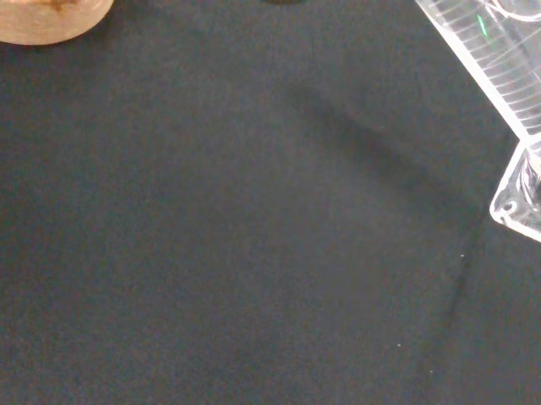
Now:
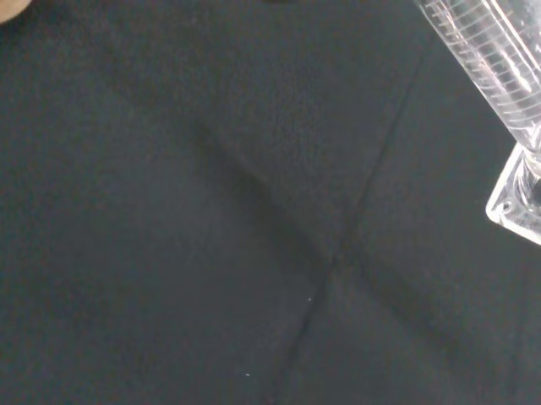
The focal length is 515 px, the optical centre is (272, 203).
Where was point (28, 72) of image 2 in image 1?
[120, 73]
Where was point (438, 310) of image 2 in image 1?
out of view
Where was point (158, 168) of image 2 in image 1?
[263, 142]
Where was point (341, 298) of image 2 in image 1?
[504, 252]
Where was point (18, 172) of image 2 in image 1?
[126, 169]
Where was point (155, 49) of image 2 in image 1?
[240, 22]
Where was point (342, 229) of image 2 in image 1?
[491, 174]
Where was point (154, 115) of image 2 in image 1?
[249, 89]
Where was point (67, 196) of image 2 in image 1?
[176, 184]
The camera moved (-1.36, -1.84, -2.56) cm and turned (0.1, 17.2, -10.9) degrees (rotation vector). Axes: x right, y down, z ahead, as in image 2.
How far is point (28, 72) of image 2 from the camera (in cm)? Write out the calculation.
Match in image 1: (120, 73)
Lens distortion: small
Without the rotation = (120, 73) rotated by (-0.1, -17.2, 10.9) degrees = (-36, 9)
Disparity in x = -36 − 28 = -64 px
Pixels from centre = -36 − 272 = -308 px
Depth = (focal length × move right − pixels from centre × move ahead) / disparity = (515 × (-1.36) − (-308) × (-2.56)) / (-64) = (-700.4 − 788.48) / (-64) = -1488.88 / (-64) = 23.3 cm
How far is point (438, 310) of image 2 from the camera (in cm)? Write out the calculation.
Match in image 1: out of view, so can't triangulate
Depth by eye ≈ 38.5 cm
